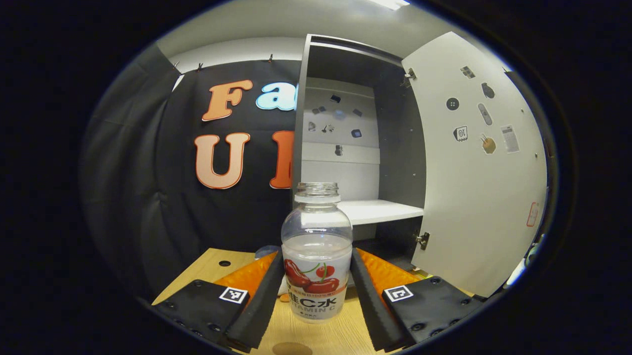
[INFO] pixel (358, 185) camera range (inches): 24.8
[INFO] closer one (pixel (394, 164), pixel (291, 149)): pixel (394, 164)
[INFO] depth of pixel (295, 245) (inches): 4.5
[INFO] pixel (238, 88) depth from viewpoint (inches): 29.5
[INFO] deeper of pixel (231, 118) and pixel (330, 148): pixel (231, 118)
